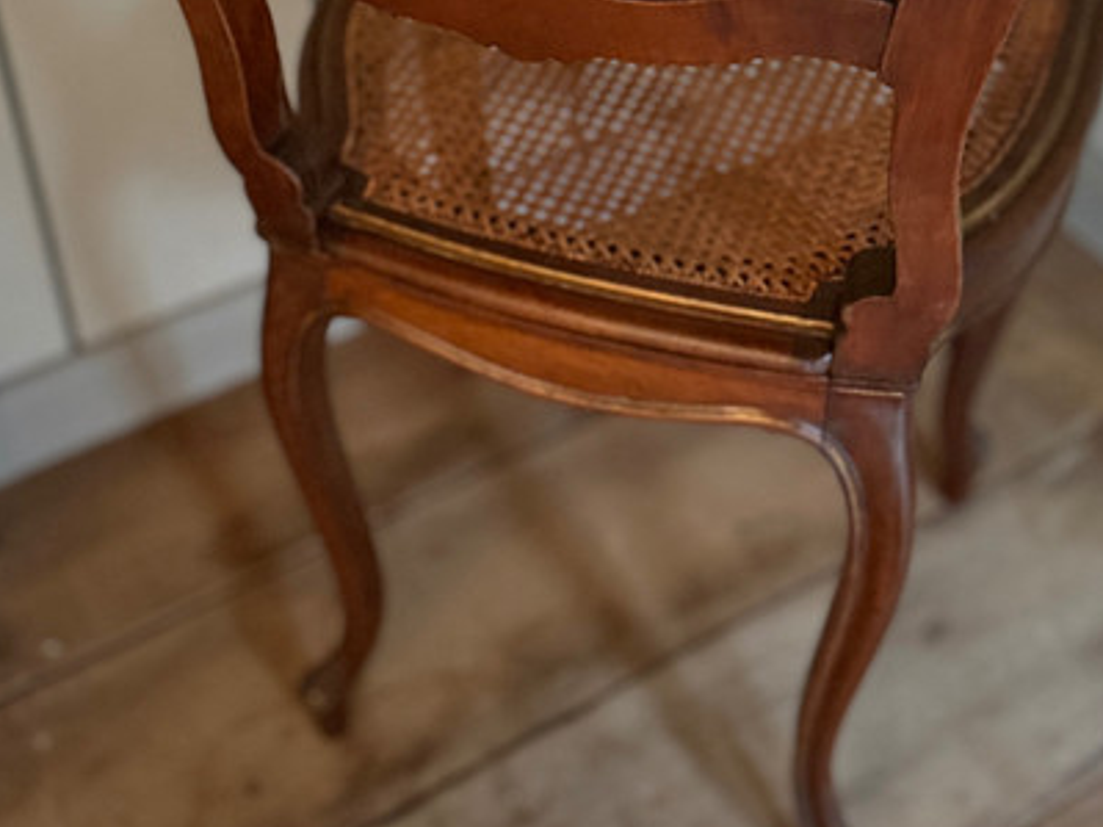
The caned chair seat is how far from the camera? 1.49 m.
